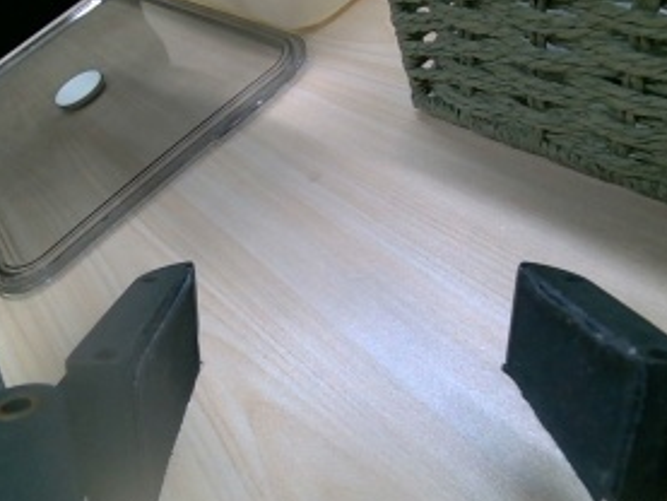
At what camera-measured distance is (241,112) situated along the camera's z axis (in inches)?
10.49

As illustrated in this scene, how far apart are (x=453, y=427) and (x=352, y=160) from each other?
118mm

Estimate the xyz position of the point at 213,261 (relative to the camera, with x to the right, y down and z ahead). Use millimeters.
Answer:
(-49, 4, 209)

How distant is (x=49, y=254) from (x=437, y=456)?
19.9cm

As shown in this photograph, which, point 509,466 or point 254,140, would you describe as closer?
point 509,466

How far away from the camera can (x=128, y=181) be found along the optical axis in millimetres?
258

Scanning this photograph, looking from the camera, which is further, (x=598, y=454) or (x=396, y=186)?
(x=396, y=186)

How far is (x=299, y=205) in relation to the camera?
211 millimetres

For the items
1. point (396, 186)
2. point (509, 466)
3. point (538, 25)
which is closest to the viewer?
point (509, 466)

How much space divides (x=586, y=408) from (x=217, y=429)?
11.6 centimetres

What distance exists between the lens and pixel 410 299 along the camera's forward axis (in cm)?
16.8

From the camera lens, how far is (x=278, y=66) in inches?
11.03

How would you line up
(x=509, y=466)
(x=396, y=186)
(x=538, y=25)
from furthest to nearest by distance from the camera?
(x=396, y=186), (x=538, y=25), (x=509, y=466)

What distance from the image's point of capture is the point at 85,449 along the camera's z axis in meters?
0.07

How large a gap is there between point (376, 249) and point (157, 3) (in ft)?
1.08

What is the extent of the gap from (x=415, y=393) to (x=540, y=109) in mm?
98

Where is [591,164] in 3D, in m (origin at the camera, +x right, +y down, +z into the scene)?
(0.081, -0.027, 0.170)

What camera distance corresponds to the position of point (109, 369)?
0.220 feet

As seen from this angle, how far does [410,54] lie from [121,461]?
0.578 feet

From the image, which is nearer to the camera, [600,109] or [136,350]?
[136,350]

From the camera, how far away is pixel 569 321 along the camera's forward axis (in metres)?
0.08

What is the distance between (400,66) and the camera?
0.810 feet

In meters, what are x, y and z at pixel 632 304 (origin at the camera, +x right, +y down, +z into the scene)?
(0.080, 0.015, 0.144)
